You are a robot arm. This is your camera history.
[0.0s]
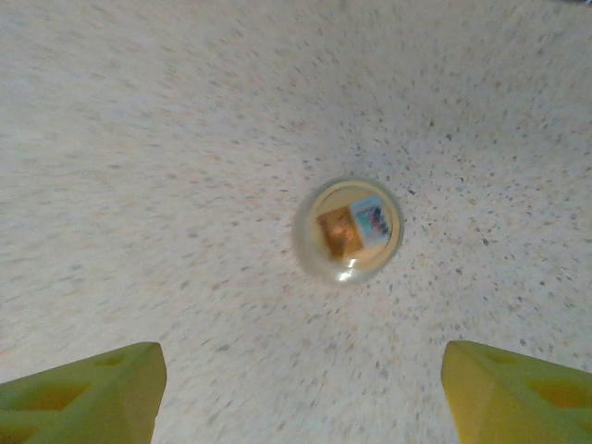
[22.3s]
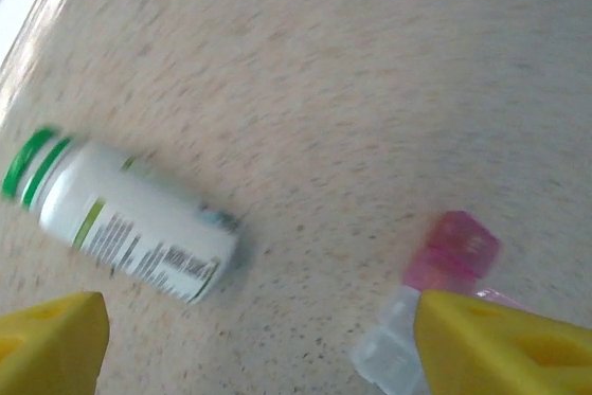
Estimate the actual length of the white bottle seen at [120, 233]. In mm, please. 107
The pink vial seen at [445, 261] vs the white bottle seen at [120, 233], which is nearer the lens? white bottle
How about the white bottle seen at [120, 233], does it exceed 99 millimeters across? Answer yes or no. no
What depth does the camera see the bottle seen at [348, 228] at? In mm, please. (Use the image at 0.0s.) 235
